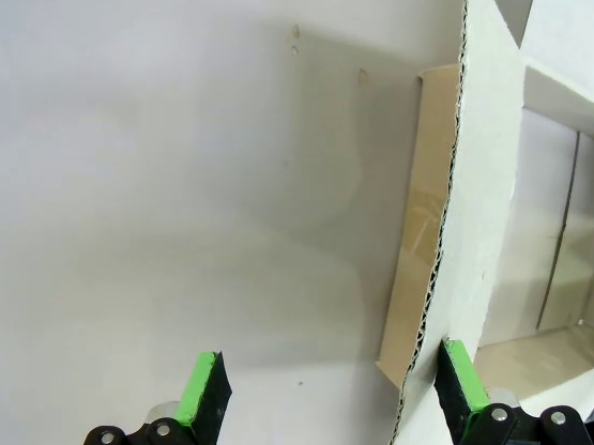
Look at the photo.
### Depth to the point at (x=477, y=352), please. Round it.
Roughly 36 centimetres

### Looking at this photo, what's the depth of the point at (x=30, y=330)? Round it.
Roughly 23 centimetres

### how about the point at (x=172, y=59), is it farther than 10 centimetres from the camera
Yes

